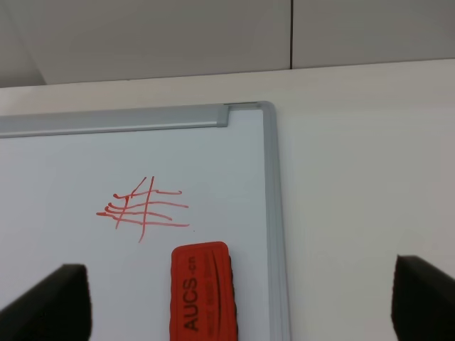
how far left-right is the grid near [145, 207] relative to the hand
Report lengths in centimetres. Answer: Left: 8.9 centimetres.
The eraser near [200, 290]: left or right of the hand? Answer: Left.
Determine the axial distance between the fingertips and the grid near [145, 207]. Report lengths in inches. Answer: Around 13.9 inches.
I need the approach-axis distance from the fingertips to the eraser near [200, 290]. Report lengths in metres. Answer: Around 0.223 metres.
